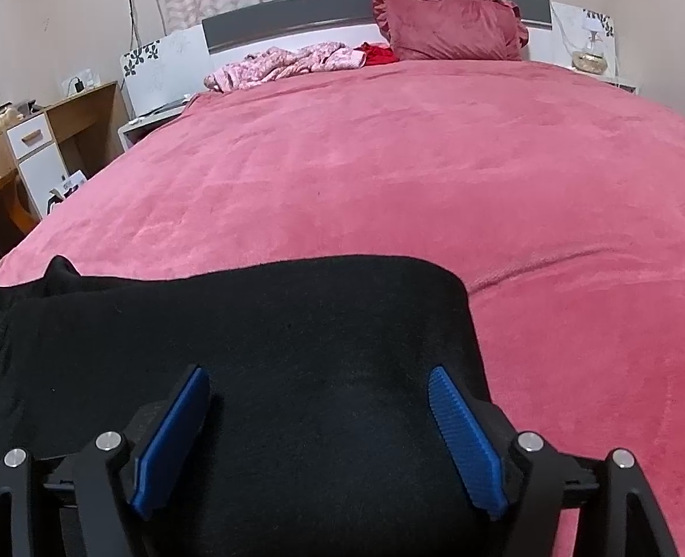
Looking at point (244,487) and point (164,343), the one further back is point (164,343).
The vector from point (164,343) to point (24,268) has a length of 378 mm.
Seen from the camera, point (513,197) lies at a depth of 260 mm.
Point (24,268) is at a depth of 314 mm.
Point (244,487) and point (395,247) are 173 mm apart.
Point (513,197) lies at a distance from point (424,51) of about 1510 mm.
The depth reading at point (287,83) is 1028 mm.
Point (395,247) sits 226 mm from the camera.
